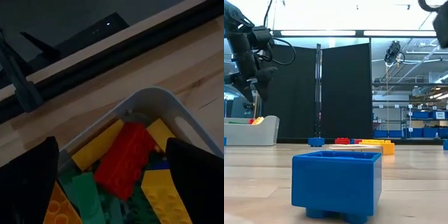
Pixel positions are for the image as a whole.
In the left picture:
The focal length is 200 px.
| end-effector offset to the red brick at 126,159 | 1 centimetre right, 4 centimetres down, 5 centimetres forward |
